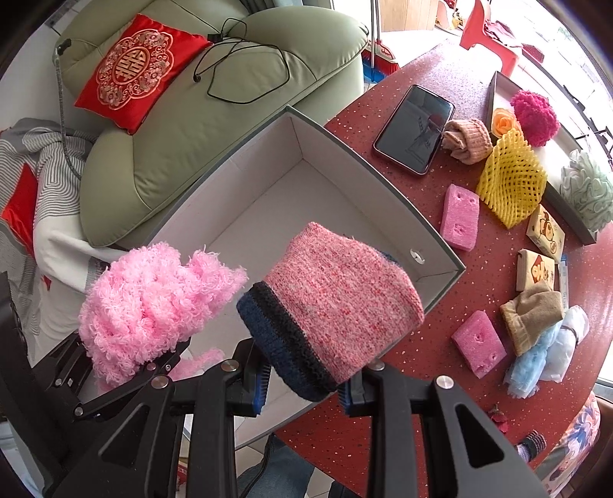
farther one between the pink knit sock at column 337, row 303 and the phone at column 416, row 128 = phone
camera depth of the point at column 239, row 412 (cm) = 6.6
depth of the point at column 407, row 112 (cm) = 25.5
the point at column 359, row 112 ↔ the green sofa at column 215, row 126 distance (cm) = 34.7
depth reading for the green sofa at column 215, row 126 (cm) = 45.4
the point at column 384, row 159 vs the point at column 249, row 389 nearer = point at column 249, row 389
